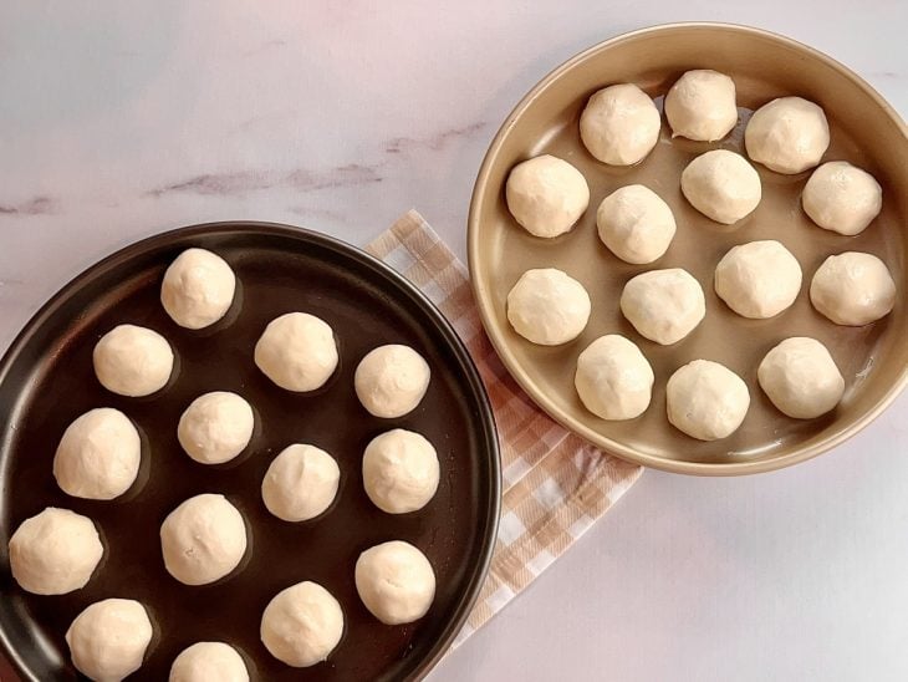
Prompt: What is the distance between the camera and the cheese bread dough ball near (55, 551)? A rough figure will do.
Response: Somewhere near 75 cm.

Prompt: Estimate depth: the checkered cloth. A rough figure will do.
Response: Approximately 82 cm.

Prompt: For this image, determine the depth of the spot at (222, 67). A rough figure will do.
Response: The camera is 87 cm from the spot at (222, 67).

Prompt: Along the viewing direction, how far away is the spot at (754, 132)? A rough figure will do.
Response: Roughly 83 cm from the viewpoint.

Prompt: What distance separates the spot at (10, 558) from the camera? A rough figure will do.
Response: Roughly 77 cm.

Prompt: I'd like the distance from the camera to the spot at (365, 31). A rough figure will do.
Response: About 88 cm.

